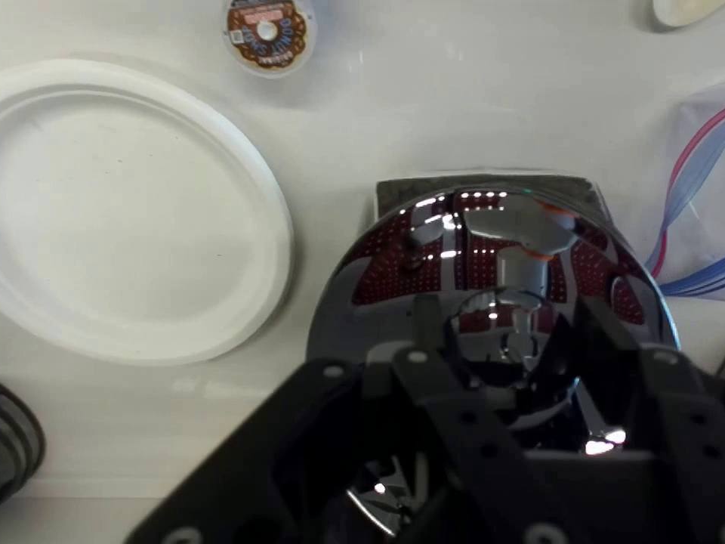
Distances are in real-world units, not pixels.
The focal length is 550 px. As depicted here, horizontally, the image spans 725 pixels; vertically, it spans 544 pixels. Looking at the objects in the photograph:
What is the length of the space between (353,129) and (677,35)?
0.691 feet

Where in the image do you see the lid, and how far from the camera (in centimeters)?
(475, 258), 19.0 centimeters

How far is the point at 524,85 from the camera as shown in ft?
1.139

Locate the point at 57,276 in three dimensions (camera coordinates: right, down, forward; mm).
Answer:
(-218, 4, 416)

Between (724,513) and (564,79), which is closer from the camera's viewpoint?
(724,513)

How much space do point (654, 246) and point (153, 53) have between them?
1.210 ft

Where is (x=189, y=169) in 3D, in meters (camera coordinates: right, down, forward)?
(-0.113, -0.067, 0.374)

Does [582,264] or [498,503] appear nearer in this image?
[498,503]

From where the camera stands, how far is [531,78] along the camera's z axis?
13.60 inches

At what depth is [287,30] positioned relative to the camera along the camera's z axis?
0.949ft

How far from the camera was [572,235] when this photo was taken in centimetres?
19.0

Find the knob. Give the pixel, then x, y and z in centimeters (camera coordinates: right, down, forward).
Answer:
[502, 321], at (4.7, 1.7, 18.4)

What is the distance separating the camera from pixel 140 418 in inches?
19.62

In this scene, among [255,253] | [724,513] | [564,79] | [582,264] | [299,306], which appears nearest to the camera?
[724,513]

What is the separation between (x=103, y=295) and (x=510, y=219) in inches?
13.32

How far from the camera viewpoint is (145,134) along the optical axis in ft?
1.188

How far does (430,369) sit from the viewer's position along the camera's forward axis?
120 mm

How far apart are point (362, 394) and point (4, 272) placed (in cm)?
37.7

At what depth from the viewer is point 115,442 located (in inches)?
20.27
